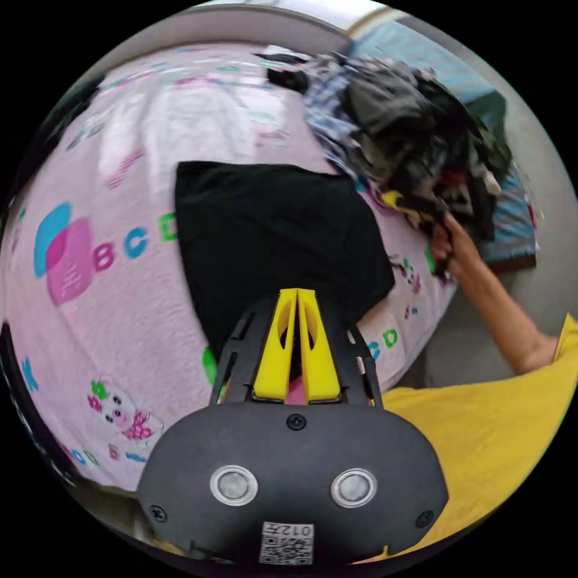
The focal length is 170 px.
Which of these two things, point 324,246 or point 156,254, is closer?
point 156,254

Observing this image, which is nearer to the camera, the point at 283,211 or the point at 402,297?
the point at 283,211

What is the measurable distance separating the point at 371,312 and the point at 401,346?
0.554 ft

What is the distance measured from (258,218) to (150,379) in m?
0.34

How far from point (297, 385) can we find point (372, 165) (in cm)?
69.8

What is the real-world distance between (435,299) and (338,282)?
0.64 m

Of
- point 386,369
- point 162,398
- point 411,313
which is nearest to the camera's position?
point 162,398

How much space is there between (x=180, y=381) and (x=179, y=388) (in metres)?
0.01

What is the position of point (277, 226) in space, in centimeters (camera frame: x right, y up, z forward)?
(-2.4, 12.0, 29.0)

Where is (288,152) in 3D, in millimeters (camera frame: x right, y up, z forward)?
(-6, 370, 353)

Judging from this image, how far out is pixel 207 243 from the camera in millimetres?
242

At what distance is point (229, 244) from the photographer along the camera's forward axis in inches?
10.08

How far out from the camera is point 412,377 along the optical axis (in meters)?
2.03

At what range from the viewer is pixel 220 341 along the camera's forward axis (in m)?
0.24

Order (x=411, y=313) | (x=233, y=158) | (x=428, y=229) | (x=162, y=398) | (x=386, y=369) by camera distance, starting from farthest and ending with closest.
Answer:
(x=428, y=229) → (x=411, y=313) → (x=386, y=369) → (x=233, y=158) → (x=162, y=398)

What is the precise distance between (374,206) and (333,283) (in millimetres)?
364

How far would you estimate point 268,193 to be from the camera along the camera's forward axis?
0.28 meters

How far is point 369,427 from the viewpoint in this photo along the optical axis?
43 millimetres

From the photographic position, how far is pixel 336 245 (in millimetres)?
338

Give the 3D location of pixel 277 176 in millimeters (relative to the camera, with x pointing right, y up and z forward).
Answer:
(-28, 236, 294)

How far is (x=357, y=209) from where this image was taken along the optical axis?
36.9 centimetres

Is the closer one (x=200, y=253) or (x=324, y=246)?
(x=200, y=253)

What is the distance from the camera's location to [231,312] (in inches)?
9.97
